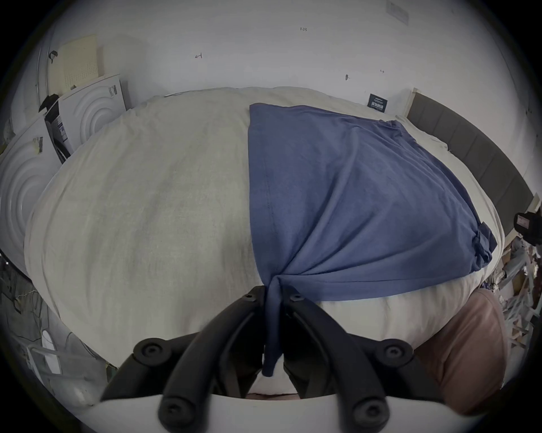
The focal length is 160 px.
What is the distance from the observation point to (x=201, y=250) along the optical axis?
13.0cm

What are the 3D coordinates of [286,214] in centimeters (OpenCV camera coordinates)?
(1.5, -0.3, 15.9)

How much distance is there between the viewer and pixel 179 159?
202 millimetres

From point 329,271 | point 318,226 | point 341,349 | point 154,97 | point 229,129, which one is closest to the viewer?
point 341,349

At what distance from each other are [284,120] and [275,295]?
328mm

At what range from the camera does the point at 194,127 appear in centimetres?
27.3

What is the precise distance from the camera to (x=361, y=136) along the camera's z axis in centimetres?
30.4

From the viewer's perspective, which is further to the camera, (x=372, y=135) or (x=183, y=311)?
(x=372, y=135)

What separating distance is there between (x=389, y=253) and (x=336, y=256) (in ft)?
0.222

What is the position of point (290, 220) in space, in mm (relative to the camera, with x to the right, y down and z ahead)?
(19, 3, 156)

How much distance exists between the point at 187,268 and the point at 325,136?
0.303 metres

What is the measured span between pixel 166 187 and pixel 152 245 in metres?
0.078

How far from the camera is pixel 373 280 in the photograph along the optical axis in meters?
0.123

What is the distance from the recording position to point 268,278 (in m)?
0.125

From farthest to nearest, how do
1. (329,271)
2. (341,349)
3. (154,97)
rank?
(154,97) → (329,271) → (341,349)

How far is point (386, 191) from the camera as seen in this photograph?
0.646 ft

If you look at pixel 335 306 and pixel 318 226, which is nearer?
pixel 335 306

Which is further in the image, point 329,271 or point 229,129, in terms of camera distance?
point 229,129

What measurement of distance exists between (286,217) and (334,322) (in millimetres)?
108

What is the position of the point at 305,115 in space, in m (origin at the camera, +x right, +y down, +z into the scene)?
(0.082, -0.249, 0.336)

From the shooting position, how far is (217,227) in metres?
0.145

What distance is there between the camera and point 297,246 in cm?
14.2

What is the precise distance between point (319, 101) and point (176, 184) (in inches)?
26.33
